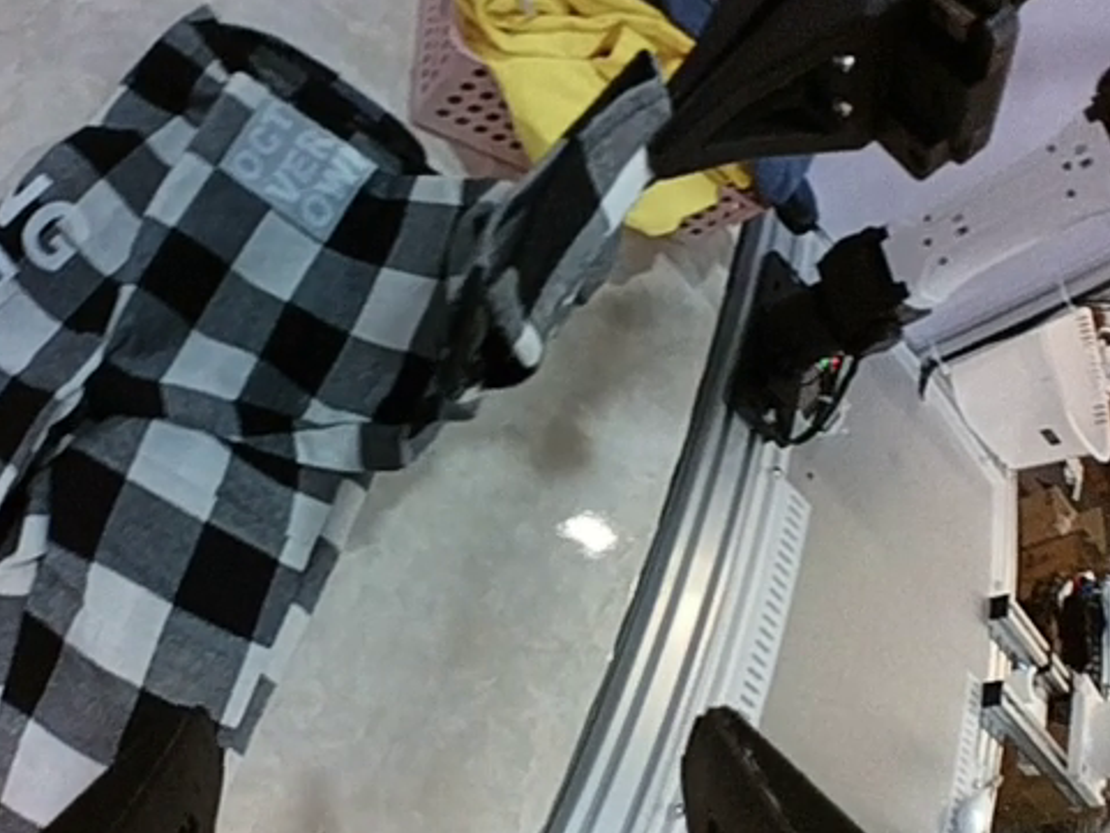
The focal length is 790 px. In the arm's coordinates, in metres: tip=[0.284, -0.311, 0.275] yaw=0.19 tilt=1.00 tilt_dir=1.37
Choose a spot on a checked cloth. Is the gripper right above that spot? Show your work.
Checked cloth: pixel (56, 515)
Going straight down, the gripper lands at: (137, 704)
Offset right in the image: about -0.044 m
Offset up in the image: about 0.074 m
Image right, in the arm's axes = (cos(yaw), sin(yaw)) = (cos(0.19), sin(0.19)) = (0.982, 0.189)
Image up, in the arm's axes = (-sin(yaw), cos(yaw)) = (-0.189, 0.982)
Move = offset right * image right + offset up * image up = -0.044 * (0.982, 0.189) + 0.074 * (-0.189, 0.982) = (-0.057, 0.064) m
Goal = tip + move = (0.284, -0.311) + (-0.057, 0.064) = (0.227, -0.247) m
Length of the move = sqrt((-0.057)^2 + 0.064^2) = 0.086 m
Lined up (within 0.02 m)? 0.086 >= 0.02, so no
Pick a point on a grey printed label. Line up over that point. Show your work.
Grey printed label: pixel (298, 164)
Going straight down, the gripper lands at: (137, 704)
Offset right in the image: about 0.037 m
Offset up in the image: about 0.266 m
Image right, in the arm's axes = (cos(yaw), sin(yaw)) = (cos(0.19), sin(0.19)) = (0.982, 0.189)
Image up, in the arm's axes = (-sin(yaw), cos(yaw)) = (-0.189, 0.982)
Move = offset right * image right + offset up * image up = 0.037 * (0.982, 0.189) + 0.266 * (-0.189, 0.982) = (-0.014, 0.268) m
Goal = tip + move = (0.284, -0.311) + (-0.014, 0.268) = (0.270, -0.043) m
Length of the move = sqrt((-0.014)^2 + 0.268^2) = 0.268 m
Lined up already (within 0.02 m)? 0.268 >= 0.02, so no
